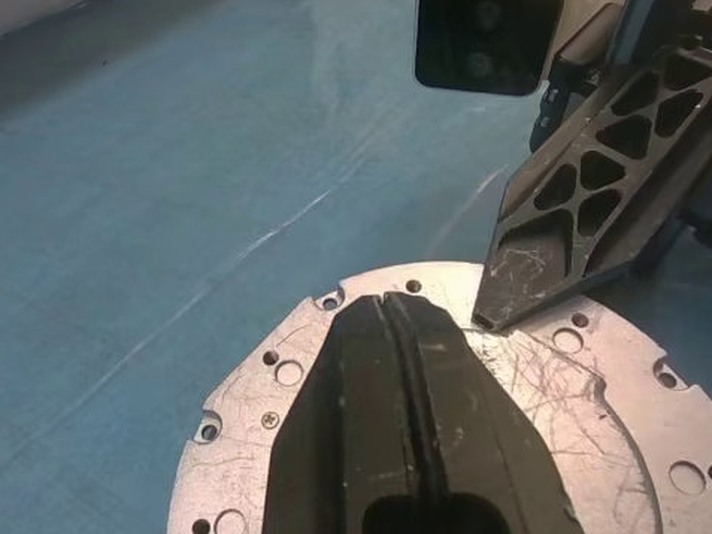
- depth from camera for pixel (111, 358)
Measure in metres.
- 0.191 metres
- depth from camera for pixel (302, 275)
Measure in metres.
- 0.211 metres
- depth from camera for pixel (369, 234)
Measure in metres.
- 0.223 metres
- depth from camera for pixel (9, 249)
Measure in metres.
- 0.248 metres
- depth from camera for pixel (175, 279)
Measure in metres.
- 0.218 metres
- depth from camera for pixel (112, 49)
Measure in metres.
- 0.431 metres
